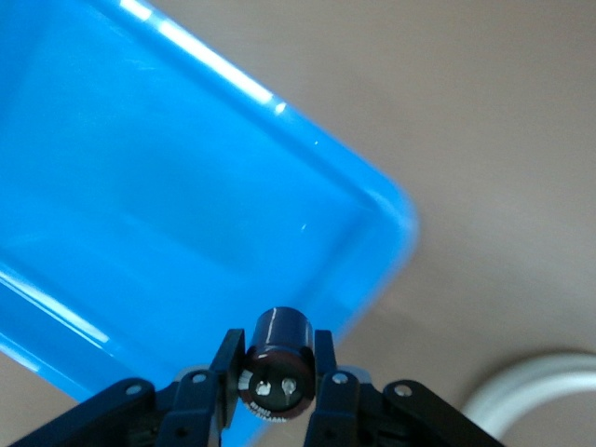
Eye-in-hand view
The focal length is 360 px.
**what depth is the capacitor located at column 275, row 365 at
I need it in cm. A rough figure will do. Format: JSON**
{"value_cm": 14}

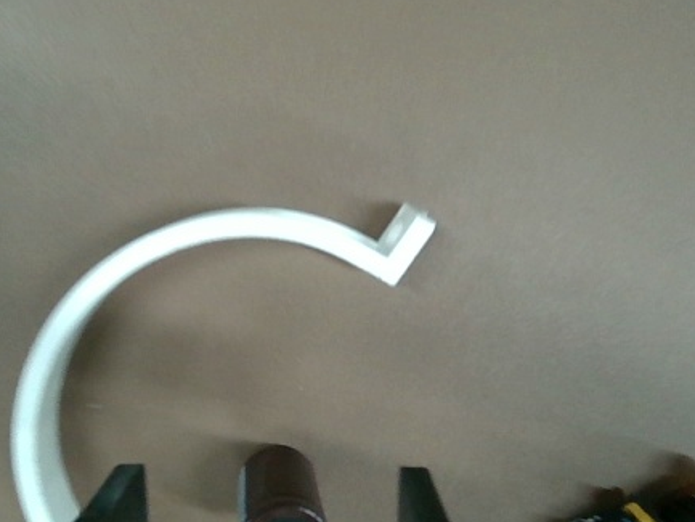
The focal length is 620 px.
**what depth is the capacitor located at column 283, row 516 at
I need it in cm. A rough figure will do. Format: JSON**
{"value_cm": 19}

